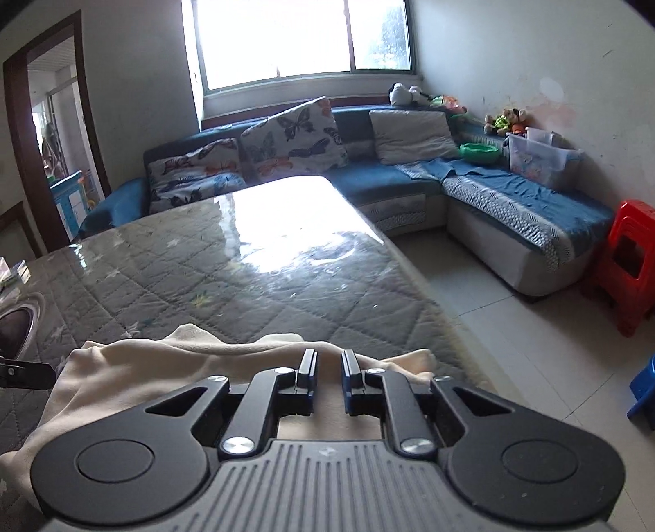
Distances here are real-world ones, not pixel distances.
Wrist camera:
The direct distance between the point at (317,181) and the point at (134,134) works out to 198.2cm.
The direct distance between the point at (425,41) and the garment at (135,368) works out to 335.3cm.
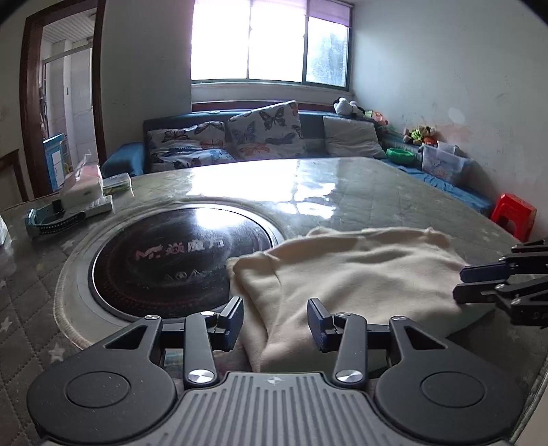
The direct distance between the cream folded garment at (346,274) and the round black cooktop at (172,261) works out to 20.0cm.
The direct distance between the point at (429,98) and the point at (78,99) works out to 504.4cm.
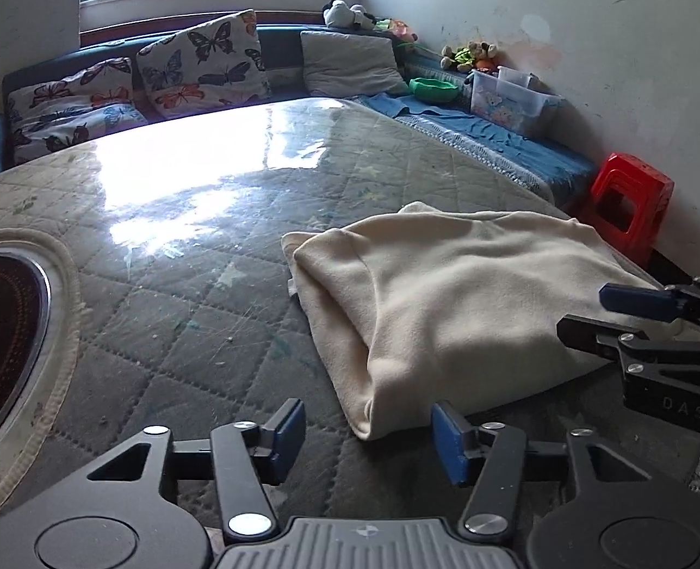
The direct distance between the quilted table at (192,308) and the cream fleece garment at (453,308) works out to 15.1cm.
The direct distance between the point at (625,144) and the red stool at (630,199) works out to 38.0cm.
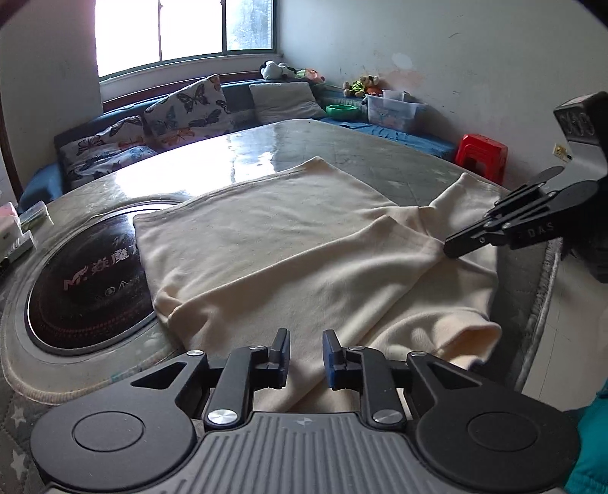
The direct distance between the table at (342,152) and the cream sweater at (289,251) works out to 33.9cm.
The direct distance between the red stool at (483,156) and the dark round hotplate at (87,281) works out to 199.4cm.
